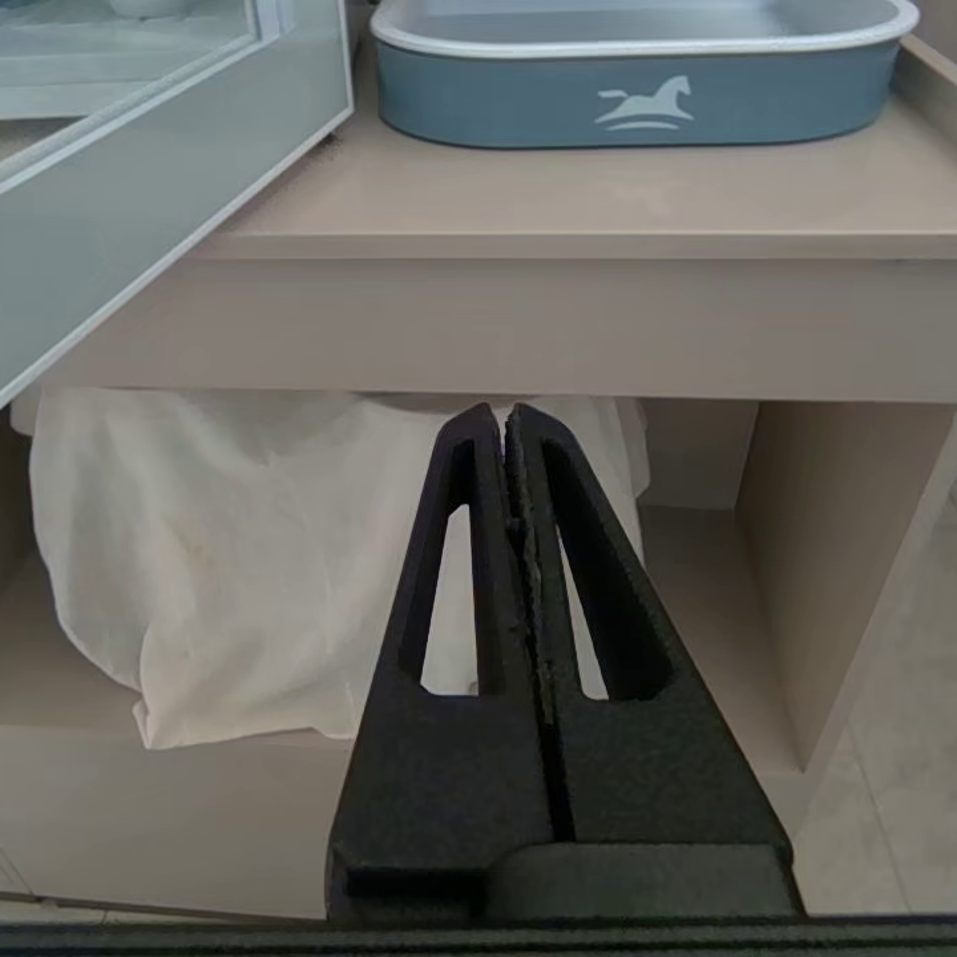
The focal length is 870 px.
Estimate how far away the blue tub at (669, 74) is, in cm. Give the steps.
True size ≈ 30.9 cm
Edges: (379, 74), (891, 74)
Size in the image = 891 - 379 = 512 px
Depth = focal length * true size / size in the image = 870 * 30.9 / 512 = 52.5 cm
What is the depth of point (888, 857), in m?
1.132
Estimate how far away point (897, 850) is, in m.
1.140
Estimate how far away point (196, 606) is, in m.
0.772
